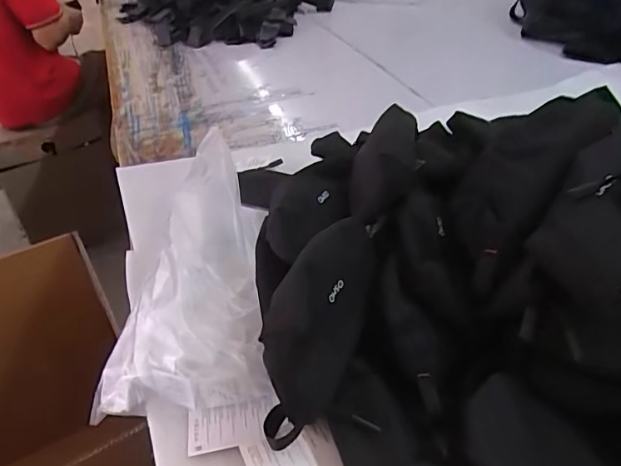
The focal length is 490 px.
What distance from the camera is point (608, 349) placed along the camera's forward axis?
0.348 meters

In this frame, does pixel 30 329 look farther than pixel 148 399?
Yes

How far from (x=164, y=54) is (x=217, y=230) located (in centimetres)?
83.6

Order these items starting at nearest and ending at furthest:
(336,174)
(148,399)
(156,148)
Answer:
1. (148,399)
2. (336,174)
3. (156,148)

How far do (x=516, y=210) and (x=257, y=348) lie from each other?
0.269 metres

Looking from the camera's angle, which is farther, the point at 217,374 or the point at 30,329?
the point at 30,329

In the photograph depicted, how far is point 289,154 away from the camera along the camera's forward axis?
810 millimetres

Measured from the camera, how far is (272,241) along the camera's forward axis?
19.40 inches

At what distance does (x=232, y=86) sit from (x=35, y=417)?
0.860m

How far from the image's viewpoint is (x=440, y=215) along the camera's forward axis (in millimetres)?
482

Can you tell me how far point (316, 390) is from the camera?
0.417m

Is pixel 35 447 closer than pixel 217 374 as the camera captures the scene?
No

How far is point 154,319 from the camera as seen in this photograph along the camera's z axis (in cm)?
48.3

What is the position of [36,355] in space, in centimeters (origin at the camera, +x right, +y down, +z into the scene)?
(-60.2, 26.9, 108.5)

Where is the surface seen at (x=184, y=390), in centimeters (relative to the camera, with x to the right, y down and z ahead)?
(-11.6, 14.6, 45.6)

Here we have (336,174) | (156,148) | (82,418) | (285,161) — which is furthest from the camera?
(82,418)

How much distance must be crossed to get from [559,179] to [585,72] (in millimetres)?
695

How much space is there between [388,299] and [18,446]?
1081 millimetres

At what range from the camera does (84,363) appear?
1106mm

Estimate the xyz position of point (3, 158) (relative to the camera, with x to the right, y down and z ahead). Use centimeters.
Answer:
(-95.2, -23.1, 153.5)

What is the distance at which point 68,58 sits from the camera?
5.425 ft

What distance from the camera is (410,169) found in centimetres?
49.8

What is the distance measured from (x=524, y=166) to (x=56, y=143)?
161.2 centimetres
